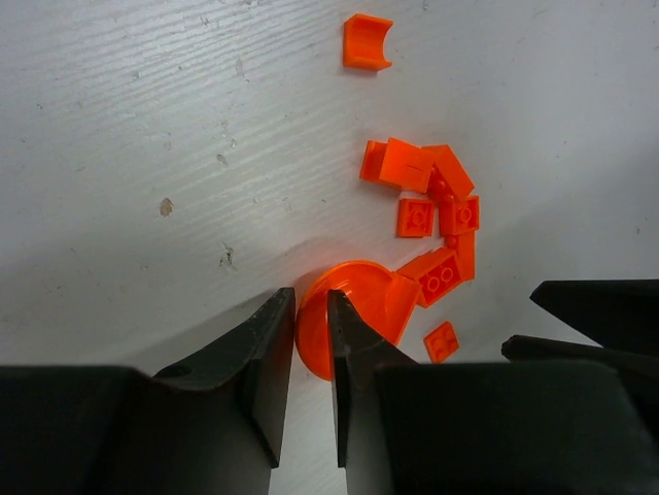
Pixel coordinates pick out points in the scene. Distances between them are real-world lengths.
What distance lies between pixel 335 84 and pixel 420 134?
1.75 inches

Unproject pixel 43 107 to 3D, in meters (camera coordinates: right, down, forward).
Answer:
(-0.082, -0.041, 0.114)

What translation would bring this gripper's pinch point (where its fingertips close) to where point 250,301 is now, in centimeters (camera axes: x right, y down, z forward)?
(-2.5, 0.2, 0.2)

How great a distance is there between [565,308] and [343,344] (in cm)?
13.9

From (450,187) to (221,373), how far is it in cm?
12.5

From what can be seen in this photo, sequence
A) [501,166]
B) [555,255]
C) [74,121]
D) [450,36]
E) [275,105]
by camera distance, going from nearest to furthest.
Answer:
[74,121], [275,105], [450,36], [501,166], [555,255]

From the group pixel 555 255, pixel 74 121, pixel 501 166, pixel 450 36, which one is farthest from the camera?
pixel 555 255

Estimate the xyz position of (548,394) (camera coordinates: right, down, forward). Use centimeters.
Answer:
(1.8, 1.2, 3.3)

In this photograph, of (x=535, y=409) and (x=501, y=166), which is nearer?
(x=535, y=409)

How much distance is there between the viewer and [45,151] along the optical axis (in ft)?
0.379

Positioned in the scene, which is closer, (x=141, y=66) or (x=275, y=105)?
(x=141, y=66)

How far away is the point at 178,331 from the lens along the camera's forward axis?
0.142 m

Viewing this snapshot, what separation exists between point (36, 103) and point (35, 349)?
73mm

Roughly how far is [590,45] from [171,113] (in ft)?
0.707

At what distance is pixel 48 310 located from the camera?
12.3cm

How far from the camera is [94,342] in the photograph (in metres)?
0.130

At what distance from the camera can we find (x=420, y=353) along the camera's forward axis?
0.195 metres

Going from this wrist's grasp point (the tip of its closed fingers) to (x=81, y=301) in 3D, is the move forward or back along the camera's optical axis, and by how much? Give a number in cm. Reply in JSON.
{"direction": "back", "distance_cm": 2.3}

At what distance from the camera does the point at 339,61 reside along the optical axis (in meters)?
0.151

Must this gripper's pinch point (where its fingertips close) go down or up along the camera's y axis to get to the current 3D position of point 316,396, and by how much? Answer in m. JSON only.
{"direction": "down", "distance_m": 0.045}

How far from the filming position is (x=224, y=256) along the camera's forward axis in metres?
0.144

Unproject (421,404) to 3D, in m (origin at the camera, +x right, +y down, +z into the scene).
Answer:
(0.007, 0.012, 0.032)

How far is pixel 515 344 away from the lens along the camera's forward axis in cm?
16.2

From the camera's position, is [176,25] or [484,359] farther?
[484,359]

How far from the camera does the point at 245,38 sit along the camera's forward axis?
0.134 meters

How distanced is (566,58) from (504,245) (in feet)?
0.332

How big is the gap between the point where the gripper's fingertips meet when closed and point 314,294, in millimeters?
2
